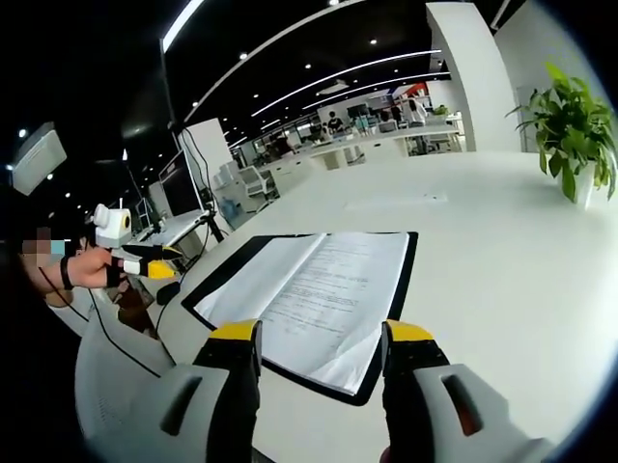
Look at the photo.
Input: Checking: how far is the spot at 282,269 from the spot at 370,225 (mm)? No need to be exact. Number only.
Output: 219
Input: Is the spot at 251,204 nearer to the camera than the spot at 319,122, or the other way round?
Output: spot at 251,204
Input: Which is further off, the spot at 181,237 or the spot at 370,225?
Output: spot at 181,237
Input: What's the camera depth reading for the spot at 282,269 (mm)? No need to be exact. Number only.
Output: 399
Input: what's the real distance the spot at 297,411 to the spot at 181,237
[mm] No need to be exact. Number only.
Output: 600
Input: Estimate depth: the spot at 297,411. [mm] No need to be exact. Number only.
Output: 155
Input: Could you estimate how far the spot at 478,337 is from the camera (mm)? No need to be exact. Number only.
Output: 152
